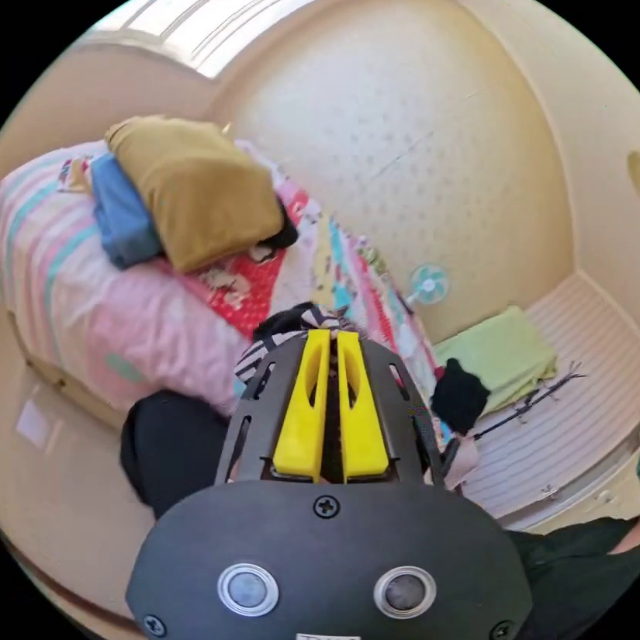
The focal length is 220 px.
Estimate how far from the lens the point at 325,163 is. I need it in m.
1.43 m
quick q: the point at 500,272 farther from cam than the point at 368,181? (yes/no)
yes
Range to the point at 427,280? I need it in m.
1.78 m
how far apart the point at 500,272 and the point at 475,351
I need it in m.
0.96 m
Measure the straight-line distance from the point at 323,171 to the point at 368,181. I need it in m.
0.35 m
Give me the range from the camera to the point at 323,171. I need it in m.
1.47 m
Tell me the distance from the viewpoint to the point at 434,410. I need it in m.
0.92 m
